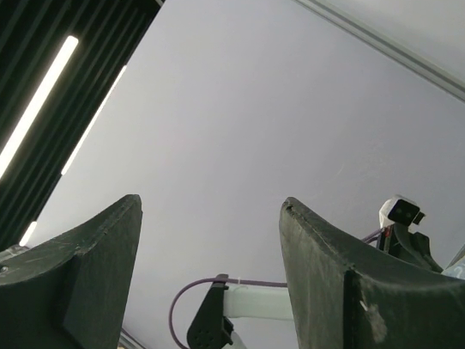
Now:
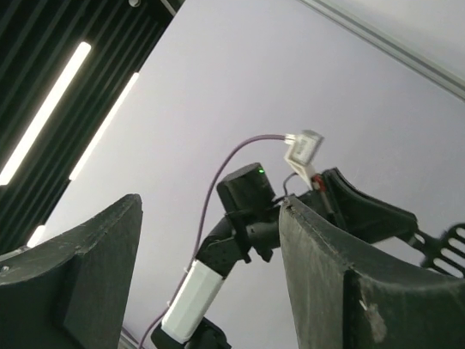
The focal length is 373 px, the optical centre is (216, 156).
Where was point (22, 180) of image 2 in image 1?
[14, 177]
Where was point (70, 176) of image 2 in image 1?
[62, 171]
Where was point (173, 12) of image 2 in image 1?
[160, 2]
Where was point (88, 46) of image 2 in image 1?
[76, 40]
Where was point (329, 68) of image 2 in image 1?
[314, 61]
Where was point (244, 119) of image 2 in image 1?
[232, 114]
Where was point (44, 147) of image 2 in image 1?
[34, 142]
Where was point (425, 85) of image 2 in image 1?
[409, 77]
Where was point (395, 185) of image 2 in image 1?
[380, 176]
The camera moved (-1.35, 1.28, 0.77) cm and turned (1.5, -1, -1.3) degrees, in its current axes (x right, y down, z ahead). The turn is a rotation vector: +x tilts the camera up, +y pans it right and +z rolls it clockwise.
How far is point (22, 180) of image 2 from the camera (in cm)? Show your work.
Match in image 1: (14, 177)
Lens distortion: small
With the camera's turn undone = (14, 177) rotated by (-1.5, 1, 1.3) degrees = (21, 182)
Parallax in y = 182 - 180 = 2 px, too small to triangulate
Depth by eye ≈ 280.7 cm
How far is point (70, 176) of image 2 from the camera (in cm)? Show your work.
Match in image 1: (62, 171)
Lens distortion: small
With the camera's turn undone = (62, 171) rotated by (-1.5, 1, 1.3) degrees = (69, 177)
Parallax in x = 69 - 70 = -1 px, too small to triangulate
Depth by eye ≈ 320.6 cm
